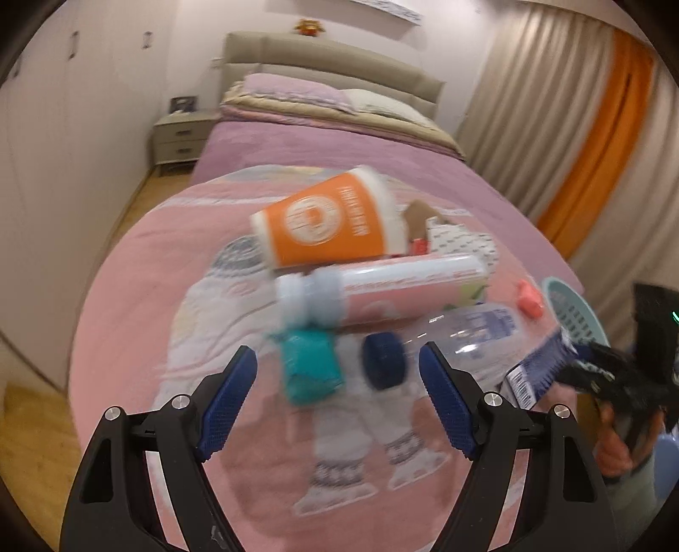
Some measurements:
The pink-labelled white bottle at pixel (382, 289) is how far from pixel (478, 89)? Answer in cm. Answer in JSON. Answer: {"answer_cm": 290.3}
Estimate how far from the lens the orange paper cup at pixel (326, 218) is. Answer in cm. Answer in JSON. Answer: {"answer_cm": 19.5}
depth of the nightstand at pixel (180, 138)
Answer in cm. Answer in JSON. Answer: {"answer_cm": 140.6}
